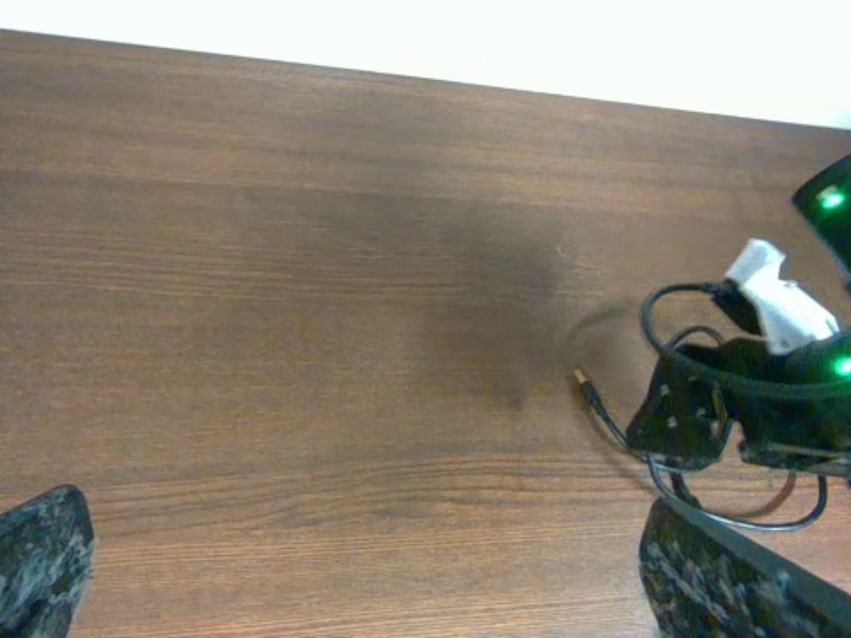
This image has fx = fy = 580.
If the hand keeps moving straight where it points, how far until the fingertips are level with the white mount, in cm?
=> Around 22.9 cm.
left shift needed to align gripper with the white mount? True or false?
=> False.
